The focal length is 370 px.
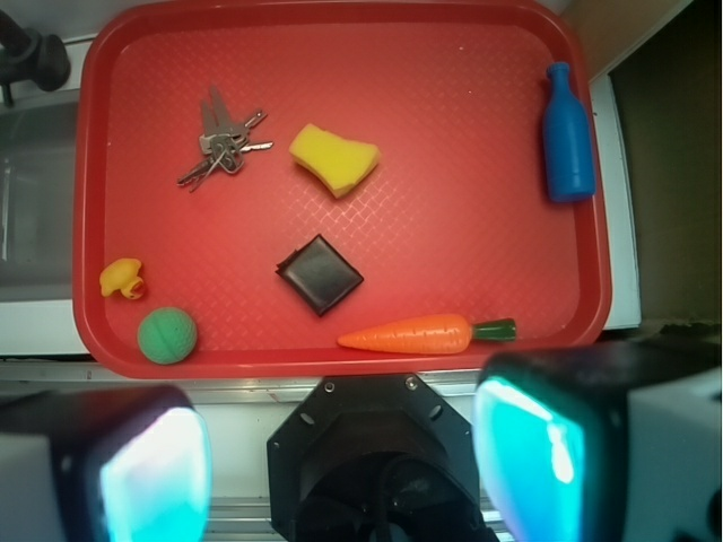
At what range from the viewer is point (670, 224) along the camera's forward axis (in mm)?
262

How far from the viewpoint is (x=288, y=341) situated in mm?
279

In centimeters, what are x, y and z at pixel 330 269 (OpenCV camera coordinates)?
(-0.9, -0.5, 26.1)

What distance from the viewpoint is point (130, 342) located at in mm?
277

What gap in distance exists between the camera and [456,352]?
26.4 centimetres

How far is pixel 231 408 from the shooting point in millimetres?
276

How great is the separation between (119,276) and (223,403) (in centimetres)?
12.1

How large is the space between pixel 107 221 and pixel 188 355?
0.406 ft

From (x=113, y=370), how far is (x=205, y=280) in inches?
3.64

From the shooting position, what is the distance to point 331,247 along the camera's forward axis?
263 mm

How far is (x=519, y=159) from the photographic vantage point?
0.964 feet

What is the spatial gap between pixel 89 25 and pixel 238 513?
0.420m

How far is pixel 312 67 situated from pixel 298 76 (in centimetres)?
1.3

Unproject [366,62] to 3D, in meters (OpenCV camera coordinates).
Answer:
(0.019, -0.174, 0.297)

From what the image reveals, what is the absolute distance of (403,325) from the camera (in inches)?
10.40

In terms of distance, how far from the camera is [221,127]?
0.938 ft

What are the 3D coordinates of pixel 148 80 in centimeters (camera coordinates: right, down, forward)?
(-16.0, -16.1, 29.3)

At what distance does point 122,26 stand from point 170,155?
12.0 cm
